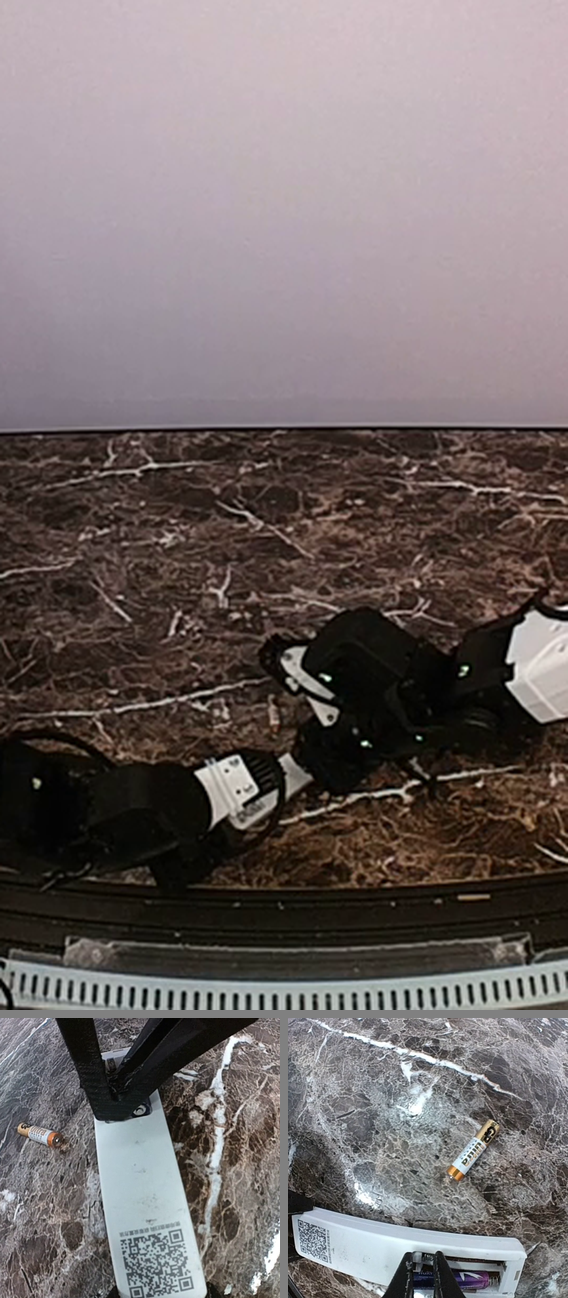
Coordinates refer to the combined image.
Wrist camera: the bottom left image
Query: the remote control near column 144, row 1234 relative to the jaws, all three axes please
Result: left 1 cm, up 3 cm and forward 1 cm
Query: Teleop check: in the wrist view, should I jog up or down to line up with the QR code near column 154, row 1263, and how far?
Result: up 2 cm
